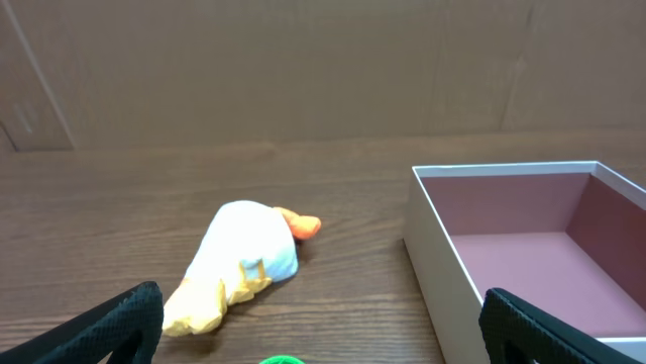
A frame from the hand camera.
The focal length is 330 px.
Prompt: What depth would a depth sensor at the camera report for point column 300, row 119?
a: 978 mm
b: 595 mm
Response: b

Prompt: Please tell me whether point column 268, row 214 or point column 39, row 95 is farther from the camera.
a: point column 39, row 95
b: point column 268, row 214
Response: a

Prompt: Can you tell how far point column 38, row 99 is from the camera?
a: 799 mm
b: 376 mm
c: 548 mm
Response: c

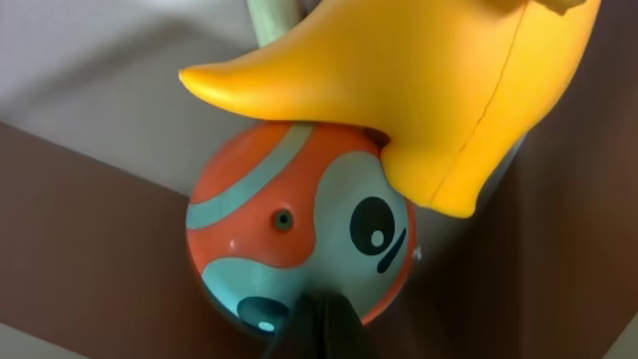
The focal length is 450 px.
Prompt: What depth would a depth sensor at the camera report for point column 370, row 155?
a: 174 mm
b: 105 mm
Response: b

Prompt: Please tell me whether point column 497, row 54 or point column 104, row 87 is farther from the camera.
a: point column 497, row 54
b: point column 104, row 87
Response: b

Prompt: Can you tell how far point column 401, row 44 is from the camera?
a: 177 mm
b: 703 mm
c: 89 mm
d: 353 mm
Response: c

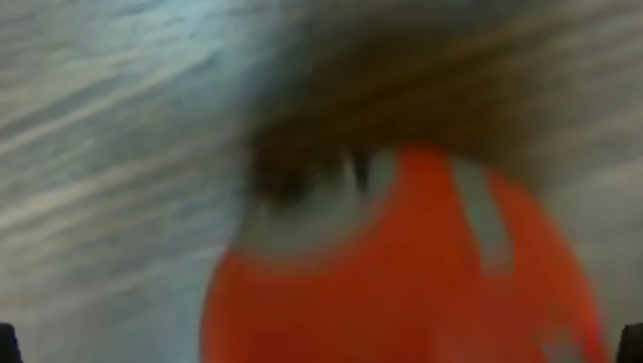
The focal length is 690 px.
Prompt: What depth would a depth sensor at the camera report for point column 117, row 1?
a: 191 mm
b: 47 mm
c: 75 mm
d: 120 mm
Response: d

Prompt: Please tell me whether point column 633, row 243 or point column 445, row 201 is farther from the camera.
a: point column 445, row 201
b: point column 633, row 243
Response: b

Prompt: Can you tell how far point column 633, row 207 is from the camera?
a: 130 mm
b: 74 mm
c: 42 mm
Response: a

